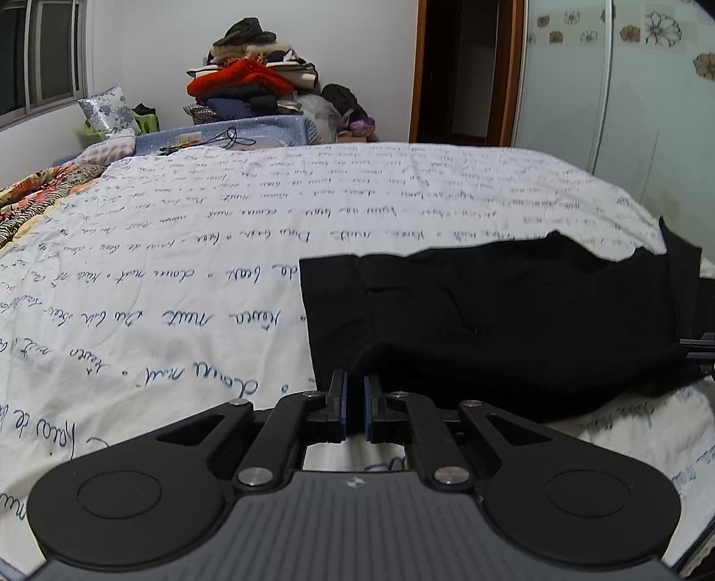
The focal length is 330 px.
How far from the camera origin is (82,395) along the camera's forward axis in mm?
168

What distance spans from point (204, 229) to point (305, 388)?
27.0 centimetres

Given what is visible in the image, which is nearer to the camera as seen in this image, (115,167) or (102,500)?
(102,500)

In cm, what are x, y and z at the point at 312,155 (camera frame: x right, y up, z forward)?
(-9.6, 30.8, 67.6)

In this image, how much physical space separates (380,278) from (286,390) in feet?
0.397

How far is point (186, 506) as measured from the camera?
1.81 inches

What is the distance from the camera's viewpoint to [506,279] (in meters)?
0.265

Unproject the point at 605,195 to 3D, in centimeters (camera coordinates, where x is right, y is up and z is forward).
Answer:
(53.7, 22.2, 55.2)

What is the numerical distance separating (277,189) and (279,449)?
0.474 metres

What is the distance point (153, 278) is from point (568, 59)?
1.661 metres

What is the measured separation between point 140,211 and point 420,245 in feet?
1.381

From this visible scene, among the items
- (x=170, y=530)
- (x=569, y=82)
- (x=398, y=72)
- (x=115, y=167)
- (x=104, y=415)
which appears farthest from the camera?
(x=398, y=72)

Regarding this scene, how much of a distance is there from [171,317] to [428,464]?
0.809 feet

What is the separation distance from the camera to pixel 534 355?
0.183 metres

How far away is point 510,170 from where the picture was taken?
64.8 centimetres

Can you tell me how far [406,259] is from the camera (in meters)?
0.296

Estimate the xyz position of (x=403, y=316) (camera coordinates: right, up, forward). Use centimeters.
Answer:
(3.2, -1.2, 22.9)

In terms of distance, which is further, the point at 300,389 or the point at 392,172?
the point at 392,172

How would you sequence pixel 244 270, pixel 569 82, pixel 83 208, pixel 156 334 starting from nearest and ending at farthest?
1. pixel 156 334
2. pixel 244 270
3. pixel 83 208
4. pixel 569 82

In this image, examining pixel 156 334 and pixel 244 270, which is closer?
pixel 156 334

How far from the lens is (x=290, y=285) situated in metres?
0.284

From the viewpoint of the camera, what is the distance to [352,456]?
0.154 metres

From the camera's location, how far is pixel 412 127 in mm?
2659
